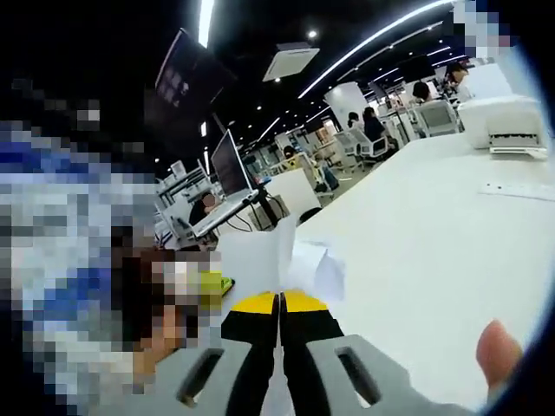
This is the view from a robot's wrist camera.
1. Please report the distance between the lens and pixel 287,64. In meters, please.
2.461 m.
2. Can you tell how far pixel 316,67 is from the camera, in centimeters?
Around 328.5 cm.
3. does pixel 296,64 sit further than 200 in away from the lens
nope
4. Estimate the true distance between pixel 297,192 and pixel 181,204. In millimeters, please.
Estimated: 3276 mm.
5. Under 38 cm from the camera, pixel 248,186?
nope
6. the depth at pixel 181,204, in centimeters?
The camera is 404.0 cm from pixel 181,204.
